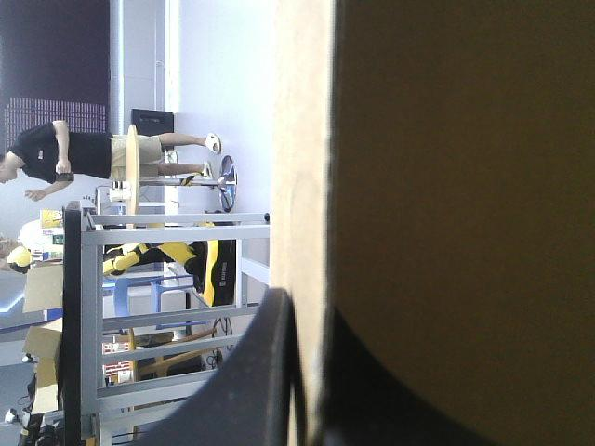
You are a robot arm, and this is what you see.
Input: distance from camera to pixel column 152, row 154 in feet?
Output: 13.1 ft
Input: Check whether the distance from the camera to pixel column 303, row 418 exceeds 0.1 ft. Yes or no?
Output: yes
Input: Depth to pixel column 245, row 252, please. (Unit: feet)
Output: 11.4 ft
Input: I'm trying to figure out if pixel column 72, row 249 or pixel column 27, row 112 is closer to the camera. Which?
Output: pixel column 72, row 249
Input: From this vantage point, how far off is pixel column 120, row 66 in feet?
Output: 15.4 ft
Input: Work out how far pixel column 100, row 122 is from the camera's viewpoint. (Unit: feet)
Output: 15.3 ft
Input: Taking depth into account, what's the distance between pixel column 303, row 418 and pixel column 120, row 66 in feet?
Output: 16.8 ft
